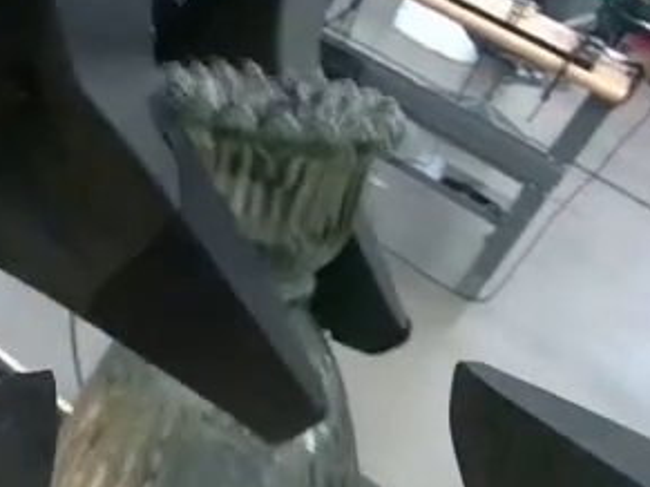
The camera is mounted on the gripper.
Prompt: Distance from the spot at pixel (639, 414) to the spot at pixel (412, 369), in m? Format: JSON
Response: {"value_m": 0.815}

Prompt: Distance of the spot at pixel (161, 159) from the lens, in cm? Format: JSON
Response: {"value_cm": 9.7}

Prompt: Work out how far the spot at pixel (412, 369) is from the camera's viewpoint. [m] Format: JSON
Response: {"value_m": 2.114}

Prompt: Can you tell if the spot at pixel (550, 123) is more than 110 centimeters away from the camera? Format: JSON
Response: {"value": true}

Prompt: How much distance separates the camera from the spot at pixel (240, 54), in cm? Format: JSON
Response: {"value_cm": 13.9}

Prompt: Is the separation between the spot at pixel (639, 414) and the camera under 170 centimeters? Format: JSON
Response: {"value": false}

